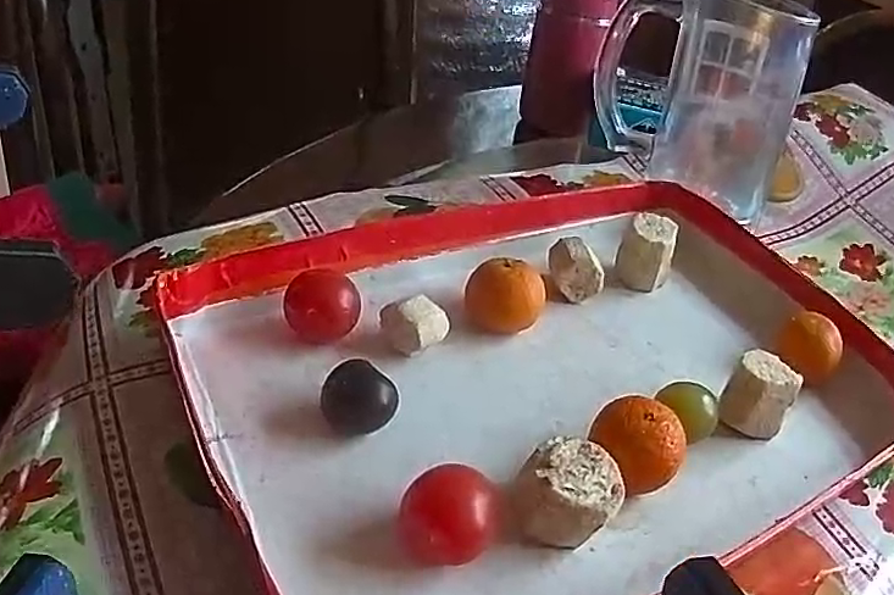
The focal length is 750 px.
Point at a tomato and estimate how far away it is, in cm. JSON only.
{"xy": [448, 512], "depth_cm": 22.0}
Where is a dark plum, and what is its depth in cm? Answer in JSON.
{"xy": [357, 396], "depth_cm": 26.5}
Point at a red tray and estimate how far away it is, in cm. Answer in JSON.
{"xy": [407, 229], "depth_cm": 34.5}
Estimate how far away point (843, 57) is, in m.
1.51
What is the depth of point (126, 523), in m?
0.24
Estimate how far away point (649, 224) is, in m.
0.35
